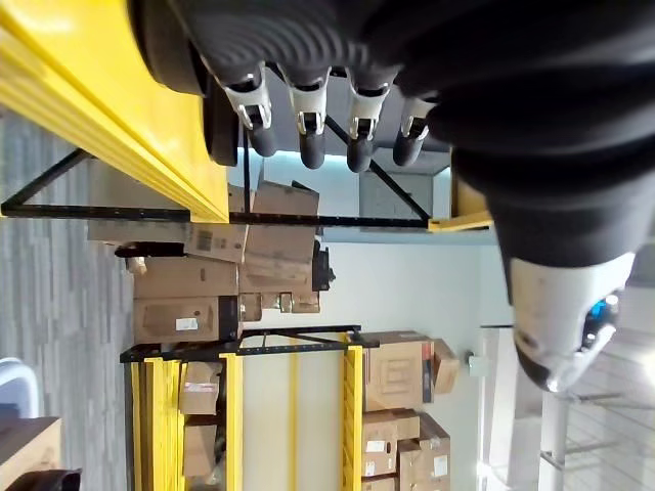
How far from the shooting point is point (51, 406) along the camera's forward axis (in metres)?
0.997

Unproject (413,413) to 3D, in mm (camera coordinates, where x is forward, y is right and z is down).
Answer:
(1967, 501, 924)

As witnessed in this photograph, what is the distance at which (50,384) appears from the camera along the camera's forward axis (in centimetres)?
98.9

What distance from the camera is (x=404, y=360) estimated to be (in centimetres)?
197.1

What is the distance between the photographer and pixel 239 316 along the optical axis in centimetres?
171.4

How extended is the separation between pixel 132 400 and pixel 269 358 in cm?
73.7

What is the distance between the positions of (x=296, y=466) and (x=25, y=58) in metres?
2.440

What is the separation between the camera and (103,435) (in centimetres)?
129.4

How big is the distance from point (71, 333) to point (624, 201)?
4.626 ft

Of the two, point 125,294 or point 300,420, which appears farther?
point 300,420

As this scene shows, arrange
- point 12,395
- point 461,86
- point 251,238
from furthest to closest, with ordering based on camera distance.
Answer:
point 251,238 > point 12,395 > point 461,86

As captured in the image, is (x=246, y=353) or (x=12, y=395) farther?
(x=246, y=353)

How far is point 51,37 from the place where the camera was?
0.118m

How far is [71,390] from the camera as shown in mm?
1089

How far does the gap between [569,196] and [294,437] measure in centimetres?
232.4

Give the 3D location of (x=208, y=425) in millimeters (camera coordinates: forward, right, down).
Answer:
(1664, -649, 838)

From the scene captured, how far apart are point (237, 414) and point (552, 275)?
6.163ft

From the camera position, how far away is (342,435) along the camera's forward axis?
2.147m

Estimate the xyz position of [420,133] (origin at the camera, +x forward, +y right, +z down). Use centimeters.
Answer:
(18.5, 5.1, -7.6)

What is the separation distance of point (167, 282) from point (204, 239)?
452 mm

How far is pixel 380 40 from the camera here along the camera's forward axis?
0.089 meters

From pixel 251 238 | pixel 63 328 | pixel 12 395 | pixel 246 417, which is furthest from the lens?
pixel 246 417

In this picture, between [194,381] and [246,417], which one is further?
[246,417]
